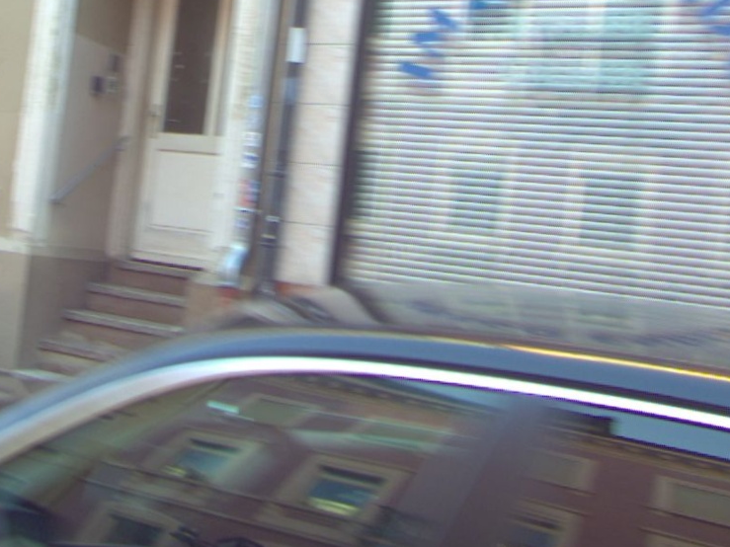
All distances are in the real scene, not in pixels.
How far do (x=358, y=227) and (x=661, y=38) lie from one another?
176cm

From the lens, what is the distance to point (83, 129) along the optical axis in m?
6.56

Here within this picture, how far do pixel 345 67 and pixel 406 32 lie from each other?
1.31 feet

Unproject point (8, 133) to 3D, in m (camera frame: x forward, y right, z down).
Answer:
(6.22, -2.38, -0.91)

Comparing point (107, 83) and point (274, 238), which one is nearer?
point (274, 238)

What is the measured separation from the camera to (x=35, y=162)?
20.2ft

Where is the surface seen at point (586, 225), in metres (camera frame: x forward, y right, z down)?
(5.30, 1.07, -0.24)

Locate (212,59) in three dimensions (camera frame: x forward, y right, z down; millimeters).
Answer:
(8080, -1274, -1726)

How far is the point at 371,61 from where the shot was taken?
5627mm

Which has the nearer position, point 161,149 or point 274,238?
point 274,238

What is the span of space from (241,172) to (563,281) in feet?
6.08

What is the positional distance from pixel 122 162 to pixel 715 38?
3.89 metres

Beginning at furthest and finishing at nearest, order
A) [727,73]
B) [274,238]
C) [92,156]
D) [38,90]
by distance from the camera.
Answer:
[92,156], [38,90], [274,238], [727,73]

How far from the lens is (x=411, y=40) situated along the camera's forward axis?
217 inches

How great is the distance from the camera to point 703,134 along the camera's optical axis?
16.8 ft

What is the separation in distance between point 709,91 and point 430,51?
1.35 m

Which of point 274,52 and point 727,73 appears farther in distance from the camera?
point 274,52

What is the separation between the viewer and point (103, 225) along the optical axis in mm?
6901

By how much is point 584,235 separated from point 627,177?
0.34m

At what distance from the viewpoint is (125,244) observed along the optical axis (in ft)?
23.0

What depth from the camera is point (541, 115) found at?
5.33 metres

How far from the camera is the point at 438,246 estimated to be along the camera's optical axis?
5477 mm

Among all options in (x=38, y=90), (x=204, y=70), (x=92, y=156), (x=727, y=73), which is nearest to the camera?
(x=727, y=73)
